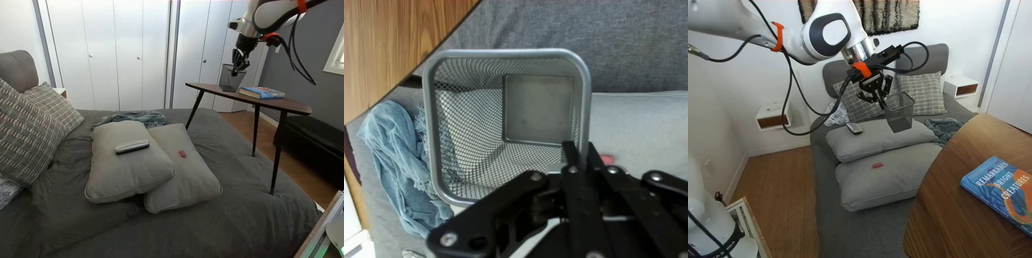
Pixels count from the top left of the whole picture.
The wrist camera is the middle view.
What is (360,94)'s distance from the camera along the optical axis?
564 mm

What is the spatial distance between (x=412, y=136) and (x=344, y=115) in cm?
29.9

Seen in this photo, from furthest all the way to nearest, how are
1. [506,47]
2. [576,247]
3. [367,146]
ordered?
[367,146]
[506,47]
[576,247]

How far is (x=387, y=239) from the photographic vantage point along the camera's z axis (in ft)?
3.876

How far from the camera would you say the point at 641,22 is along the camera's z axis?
2.154 ft

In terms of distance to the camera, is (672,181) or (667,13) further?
(667,13)

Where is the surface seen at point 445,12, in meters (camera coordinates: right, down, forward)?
(-0.092, -0.153, 0.352)

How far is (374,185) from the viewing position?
1111mm

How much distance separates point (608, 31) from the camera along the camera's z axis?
707mm

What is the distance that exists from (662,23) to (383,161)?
972 mm

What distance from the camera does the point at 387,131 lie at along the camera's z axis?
89.4cm

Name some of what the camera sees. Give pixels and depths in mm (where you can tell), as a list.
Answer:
- pen holder [532,111]
- pillow [652,129]: 561 mm
- table [378,47]: 483 mm

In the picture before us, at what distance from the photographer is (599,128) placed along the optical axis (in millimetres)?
608

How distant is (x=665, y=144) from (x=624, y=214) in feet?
1.792

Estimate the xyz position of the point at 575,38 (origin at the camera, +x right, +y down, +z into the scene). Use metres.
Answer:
(0.175, -0.264, 0.762)

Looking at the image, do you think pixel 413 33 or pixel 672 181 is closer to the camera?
pixel 672 181

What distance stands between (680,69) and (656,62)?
61 mm

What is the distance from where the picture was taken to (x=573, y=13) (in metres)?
0.752
